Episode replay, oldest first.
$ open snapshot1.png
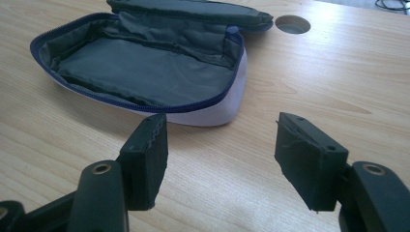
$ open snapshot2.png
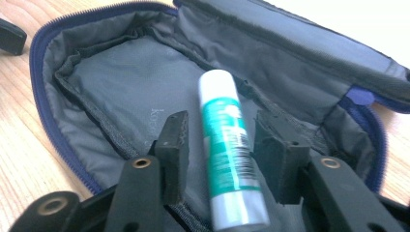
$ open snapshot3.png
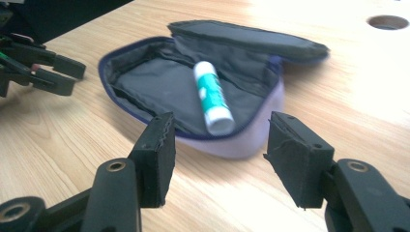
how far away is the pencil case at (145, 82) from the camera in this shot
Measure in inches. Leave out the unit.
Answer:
10.7
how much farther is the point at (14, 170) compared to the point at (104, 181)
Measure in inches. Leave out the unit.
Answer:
6.3
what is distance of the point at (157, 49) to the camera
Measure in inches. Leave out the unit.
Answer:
12.3
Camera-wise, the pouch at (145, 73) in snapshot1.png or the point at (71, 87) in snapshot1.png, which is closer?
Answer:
point at (71, 87) in snapshot1.png
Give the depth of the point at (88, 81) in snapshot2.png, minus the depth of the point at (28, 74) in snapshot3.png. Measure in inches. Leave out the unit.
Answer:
-3.1
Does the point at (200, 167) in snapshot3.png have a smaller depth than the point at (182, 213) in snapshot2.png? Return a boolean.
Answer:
false
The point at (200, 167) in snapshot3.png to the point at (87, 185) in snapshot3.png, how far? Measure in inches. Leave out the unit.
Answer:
4.2
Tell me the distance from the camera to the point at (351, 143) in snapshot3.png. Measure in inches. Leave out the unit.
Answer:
7.3
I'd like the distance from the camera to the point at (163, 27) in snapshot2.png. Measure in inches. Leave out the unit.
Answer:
7.8
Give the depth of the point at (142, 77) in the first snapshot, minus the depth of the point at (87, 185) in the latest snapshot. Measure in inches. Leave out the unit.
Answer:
1.5
